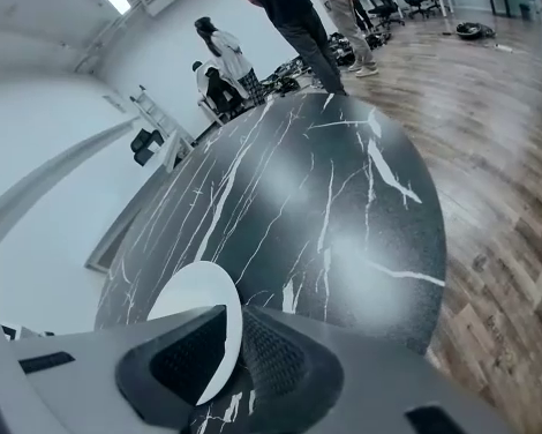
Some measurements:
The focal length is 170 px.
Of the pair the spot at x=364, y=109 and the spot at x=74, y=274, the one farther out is the spot at x=74, y=274.
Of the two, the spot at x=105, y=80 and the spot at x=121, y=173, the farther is the spot at x=105, y=80.
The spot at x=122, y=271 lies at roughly 0.350 metres from the camera.
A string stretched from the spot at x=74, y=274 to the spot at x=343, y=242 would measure 1.492 metres.
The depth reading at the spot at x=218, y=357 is 0.087 metres.
